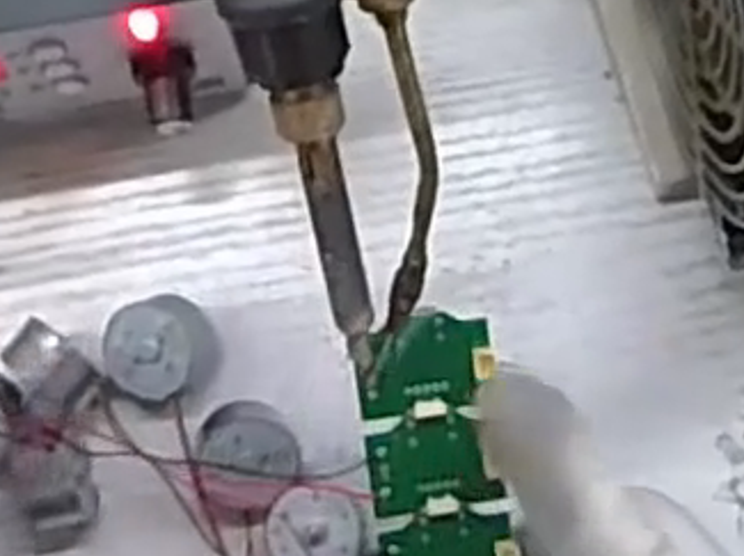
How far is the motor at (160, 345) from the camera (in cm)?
35.8
